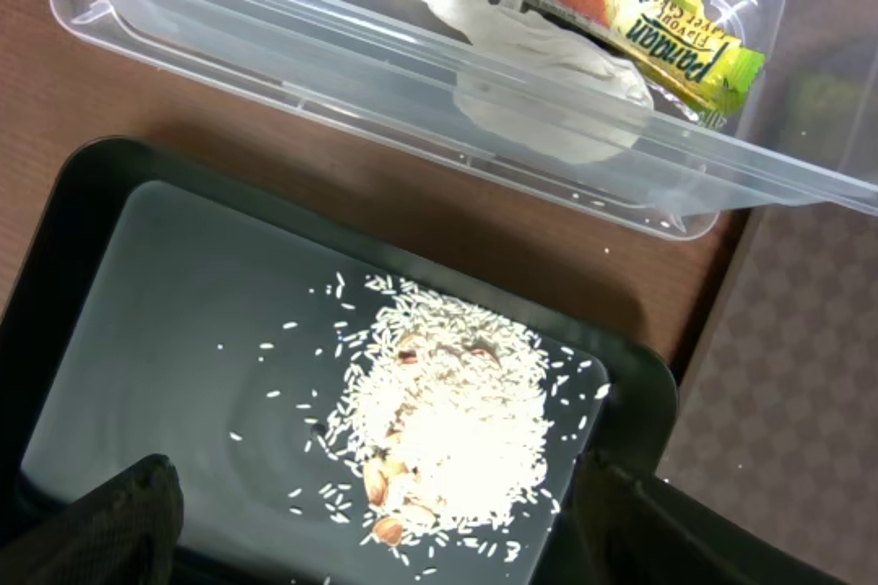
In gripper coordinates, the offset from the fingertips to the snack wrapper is one hundred forty-four millimetres right, sixty-seven millimetres up and one hundred ninety-five millimetres forward.
